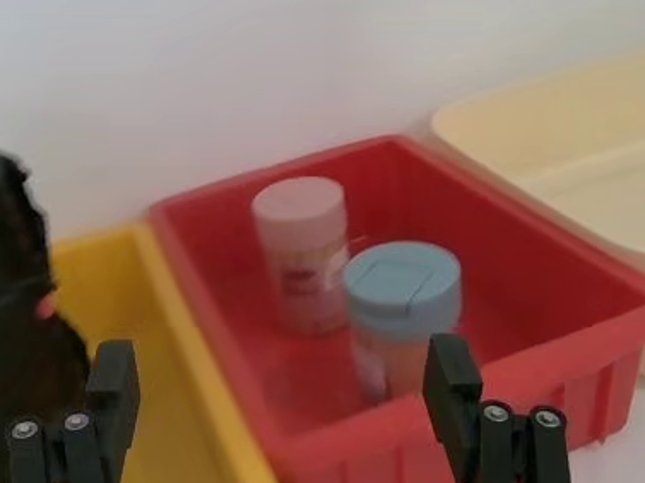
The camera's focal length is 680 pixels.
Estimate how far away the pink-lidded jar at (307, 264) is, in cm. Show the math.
Actual size ≈ 9.2 cm
Endpoints: (294, 178), (318, 333)
Apparent size = √((318 − 294)² + (333 − 178)²) = 157 px
Depth = focal length × actual size / apparent size = 680 × 9.2 / 157 = 39.8 cm
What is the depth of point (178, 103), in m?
0.411
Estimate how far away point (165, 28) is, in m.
0.389
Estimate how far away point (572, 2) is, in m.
0.519
